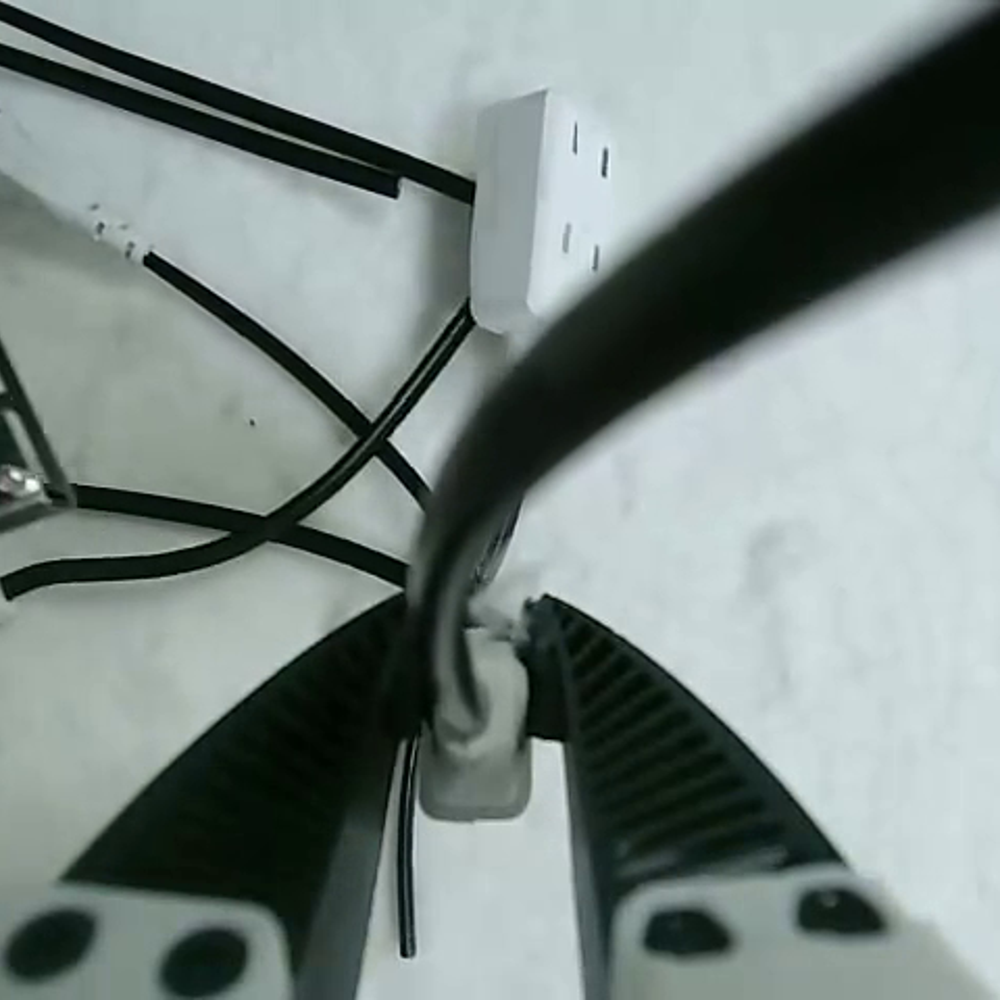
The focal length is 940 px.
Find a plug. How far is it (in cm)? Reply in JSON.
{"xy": [544, 223], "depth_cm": 20.0}
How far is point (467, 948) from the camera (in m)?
0.21
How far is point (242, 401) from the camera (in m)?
0.22
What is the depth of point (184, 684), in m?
0.21
